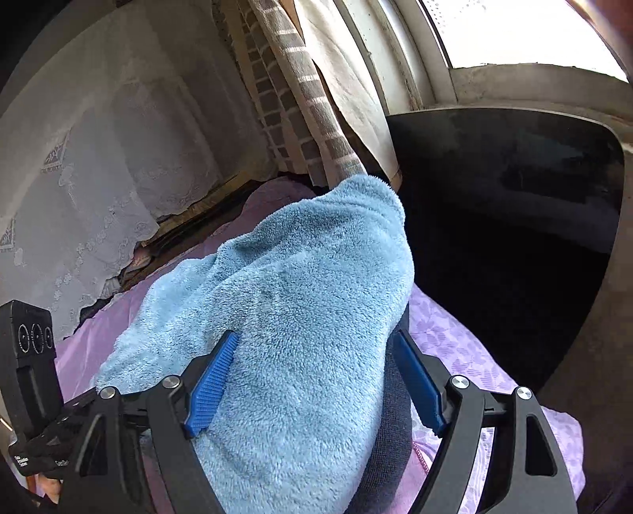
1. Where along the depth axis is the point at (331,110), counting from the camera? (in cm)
26.2cm.
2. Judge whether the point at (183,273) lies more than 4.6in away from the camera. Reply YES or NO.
YES.
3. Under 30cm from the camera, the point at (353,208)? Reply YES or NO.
YES.
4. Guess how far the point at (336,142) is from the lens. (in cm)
27.8cm.
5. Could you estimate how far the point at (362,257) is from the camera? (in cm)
14.4cm.
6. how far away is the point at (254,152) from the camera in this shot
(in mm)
673mm.
